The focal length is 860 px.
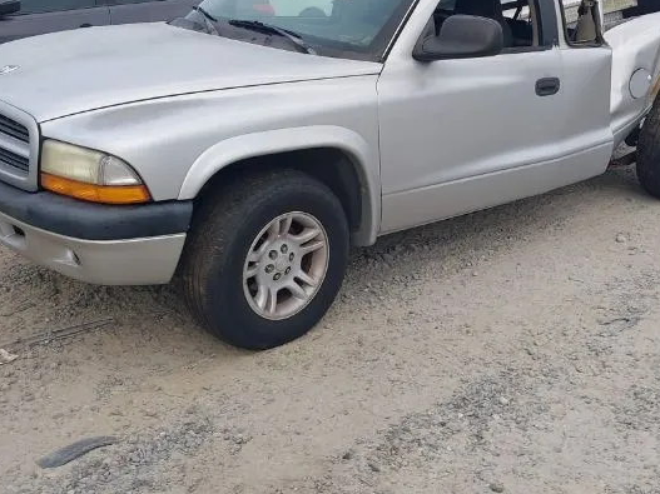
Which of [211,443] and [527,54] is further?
[527,54]

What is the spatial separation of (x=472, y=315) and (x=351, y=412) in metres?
1.09

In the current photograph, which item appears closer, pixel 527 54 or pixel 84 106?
pixel 84 106

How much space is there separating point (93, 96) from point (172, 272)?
0.75 m

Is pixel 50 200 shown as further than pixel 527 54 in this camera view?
No

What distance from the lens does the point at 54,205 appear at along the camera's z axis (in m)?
3.26

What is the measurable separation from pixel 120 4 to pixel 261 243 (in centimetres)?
468

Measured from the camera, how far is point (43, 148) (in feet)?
10.7

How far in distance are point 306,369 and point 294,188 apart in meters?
0.79

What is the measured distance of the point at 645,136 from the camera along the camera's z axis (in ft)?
18.6

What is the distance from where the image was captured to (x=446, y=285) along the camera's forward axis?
4.57m

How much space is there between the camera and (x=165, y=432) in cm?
326

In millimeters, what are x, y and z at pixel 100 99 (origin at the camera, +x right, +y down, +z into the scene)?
(-879, -568, 3297)

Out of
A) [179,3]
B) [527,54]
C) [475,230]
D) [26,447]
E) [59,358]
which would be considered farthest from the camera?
[179,3]

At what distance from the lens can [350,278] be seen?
15.2 feet

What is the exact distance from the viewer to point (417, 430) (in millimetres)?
3279

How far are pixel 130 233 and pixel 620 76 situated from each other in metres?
3.30

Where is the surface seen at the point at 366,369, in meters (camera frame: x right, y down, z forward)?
(0.16, 0.53, 3.72)

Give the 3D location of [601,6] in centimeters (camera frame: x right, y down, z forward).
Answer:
(165, -146, 510)

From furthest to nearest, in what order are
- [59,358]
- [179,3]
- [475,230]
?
[179,3] > [475,230] > [59,358]

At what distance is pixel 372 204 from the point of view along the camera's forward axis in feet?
13.0

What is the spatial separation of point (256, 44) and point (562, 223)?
99.8 inches

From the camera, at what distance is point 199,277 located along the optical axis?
3.47 meters
